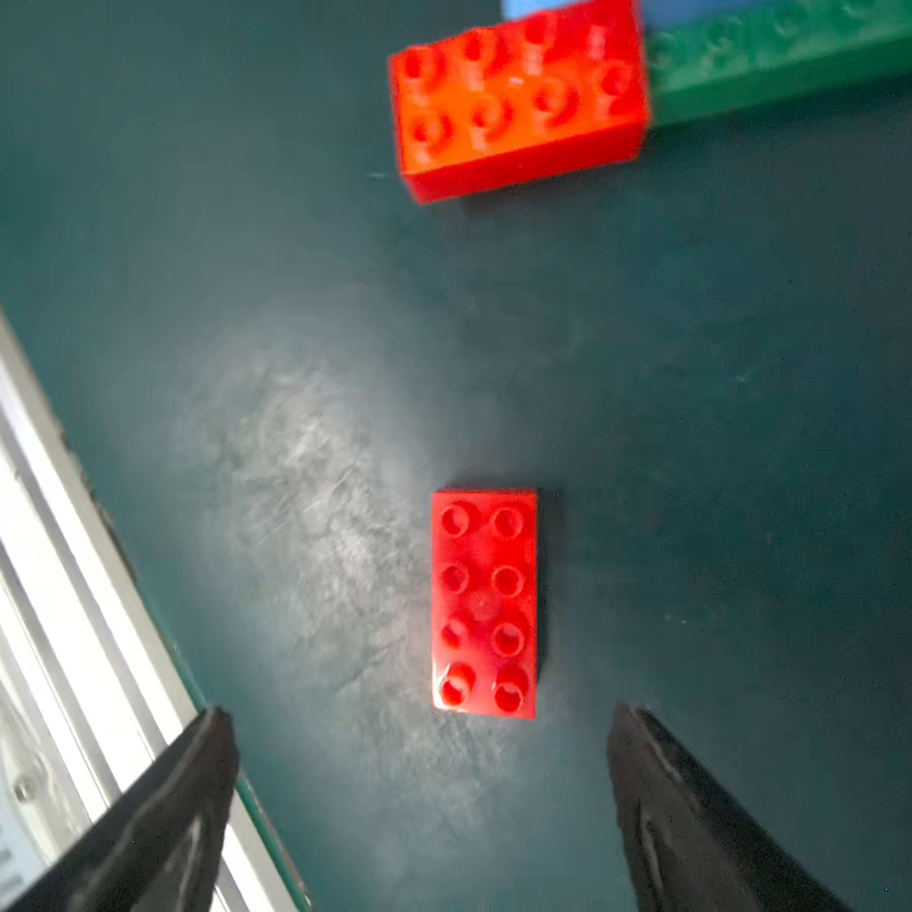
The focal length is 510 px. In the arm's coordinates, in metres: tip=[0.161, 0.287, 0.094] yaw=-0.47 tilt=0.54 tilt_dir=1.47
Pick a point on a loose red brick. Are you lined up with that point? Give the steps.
Loose red brick: at (486, 603)
Going straight down, the gripper lands at: (461, 635)
Gap right in the image ≈ 0.007 m
Gap up in the image ≈ 0.009 m
Image right, in the arm's axes = (cos(yaw), sin(yaw)) = (cos(-0.47), sin(-0.47)) = (0.892, -0.453)
Image up, in the arm's axes = (-sin(yaw), cos(yaw)) = (0.453, 0.892)
Move = gap right * image right + gap up * image up = 0.007 * (0.892, -0.453) + 0.009 * (0.453, 0.892) = (0.010, 0.005) m
Target = tip + move = (0.161, 0.287) + (0.010, 0.005) = (0.171, 0.292) m
Length of the move = sqrt(0.010^2 + 0.005^2) = 0.011 m
Lined up (within 0.02 m)? 0.011 < 0.02, so yes
